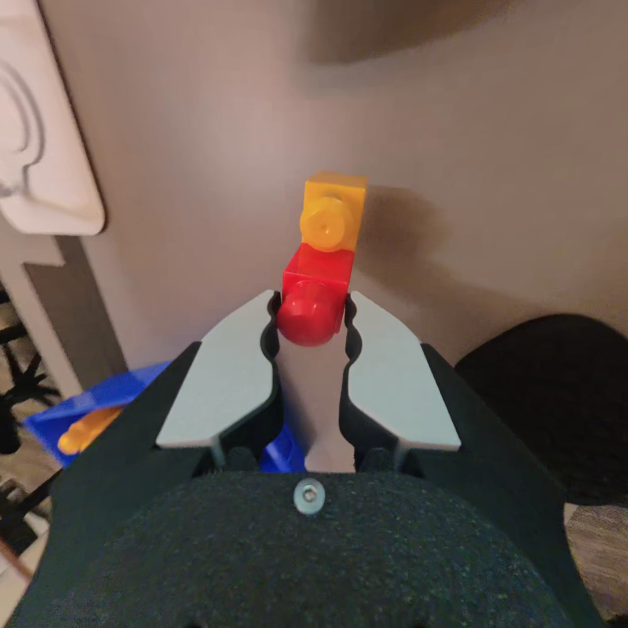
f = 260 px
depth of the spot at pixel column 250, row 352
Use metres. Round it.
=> 0.09 m
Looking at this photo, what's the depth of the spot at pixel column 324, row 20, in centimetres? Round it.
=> 17 cm
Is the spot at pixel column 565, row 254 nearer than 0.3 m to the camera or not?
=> yes
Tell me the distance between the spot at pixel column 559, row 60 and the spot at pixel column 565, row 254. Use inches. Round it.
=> 4 in
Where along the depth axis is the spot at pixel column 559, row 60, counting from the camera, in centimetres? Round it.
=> 15 cm
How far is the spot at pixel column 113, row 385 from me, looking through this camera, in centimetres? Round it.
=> 33 cm
